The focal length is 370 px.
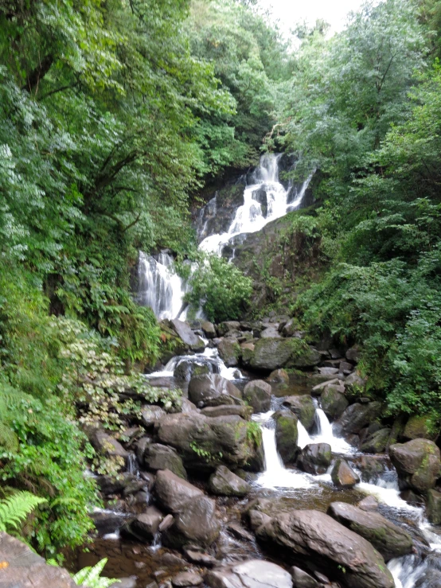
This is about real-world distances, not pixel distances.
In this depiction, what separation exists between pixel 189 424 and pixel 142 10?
27.5ft

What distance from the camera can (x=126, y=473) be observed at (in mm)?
5906

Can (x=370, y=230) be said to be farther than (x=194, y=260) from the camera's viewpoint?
No

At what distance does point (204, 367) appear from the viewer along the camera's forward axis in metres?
10.8

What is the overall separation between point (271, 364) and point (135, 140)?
24.9 ft

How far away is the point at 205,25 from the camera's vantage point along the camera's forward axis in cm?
2147

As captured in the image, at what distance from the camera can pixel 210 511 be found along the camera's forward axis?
5129 mm

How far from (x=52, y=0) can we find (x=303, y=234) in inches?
562

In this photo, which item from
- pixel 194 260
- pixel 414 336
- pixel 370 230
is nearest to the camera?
pixel 414 336

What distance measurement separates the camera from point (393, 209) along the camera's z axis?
1148cm

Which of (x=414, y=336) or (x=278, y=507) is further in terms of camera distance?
(x=414, y=336)

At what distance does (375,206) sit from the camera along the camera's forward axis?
40.5 ft

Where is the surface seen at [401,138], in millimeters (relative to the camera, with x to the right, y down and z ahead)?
(5124, -4392, 10445)

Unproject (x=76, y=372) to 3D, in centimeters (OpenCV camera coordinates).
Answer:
(-196, 107, 501)

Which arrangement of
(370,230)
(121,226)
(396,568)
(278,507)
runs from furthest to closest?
1. (370,230)
2. (121,226)
3. (278,507)
4. (396,568)

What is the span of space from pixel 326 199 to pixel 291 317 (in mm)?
6591

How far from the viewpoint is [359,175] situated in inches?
585

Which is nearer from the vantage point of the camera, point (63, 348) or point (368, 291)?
point (63, 348)

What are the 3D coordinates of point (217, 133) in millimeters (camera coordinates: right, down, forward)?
(-171, -9848, 22609)

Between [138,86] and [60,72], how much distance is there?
1.45 m

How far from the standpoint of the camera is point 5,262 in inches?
205

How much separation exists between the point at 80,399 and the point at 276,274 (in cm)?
1385

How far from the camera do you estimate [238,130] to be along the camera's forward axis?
25.3 metres
